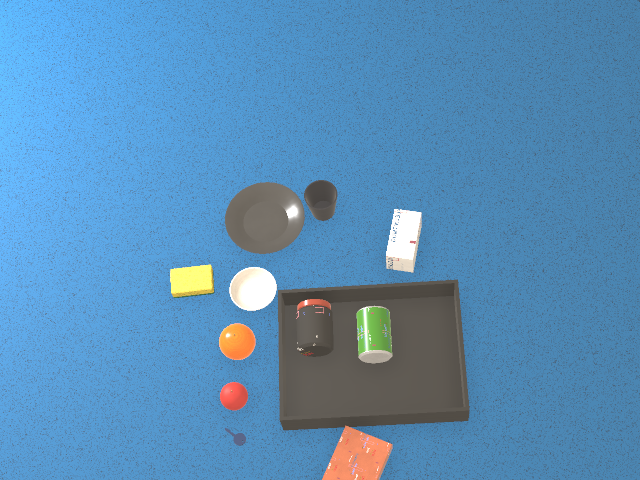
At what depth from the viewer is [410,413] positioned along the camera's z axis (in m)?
2.436

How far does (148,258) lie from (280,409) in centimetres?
52.1

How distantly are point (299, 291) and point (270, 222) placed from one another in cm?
23.5

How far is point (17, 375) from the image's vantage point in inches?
103.35

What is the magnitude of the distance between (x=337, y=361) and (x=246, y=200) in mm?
460

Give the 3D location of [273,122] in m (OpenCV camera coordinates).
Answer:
(-0.115, -0.290, 2.862)

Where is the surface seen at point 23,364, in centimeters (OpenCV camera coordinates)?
(-67.4, 28.3, 263.6)

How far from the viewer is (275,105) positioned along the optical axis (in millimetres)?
2883

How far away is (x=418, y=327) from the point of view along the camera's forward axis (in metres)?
2.595

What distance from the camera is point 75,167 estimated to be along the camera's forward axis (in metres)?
2.851

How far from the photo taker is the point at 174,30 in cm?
300.7

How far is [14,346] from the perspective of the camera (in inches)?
104.59

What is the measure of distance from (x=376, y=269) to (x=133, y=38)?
3.005ft

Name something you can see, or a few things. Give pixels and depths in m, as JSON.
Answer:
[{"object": "can", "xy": [374, 334], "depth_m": 2.517}, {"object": "sponge", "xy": [192, 281], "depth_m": 2.658}]

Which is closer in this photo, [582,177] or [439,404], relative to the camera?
[439,404]

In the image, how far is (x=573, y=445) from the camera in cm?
245.5

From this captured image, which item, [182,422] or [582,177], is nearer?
[182,422]

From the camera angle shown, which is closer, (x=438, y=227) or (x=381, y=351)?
(x=381, y=351)
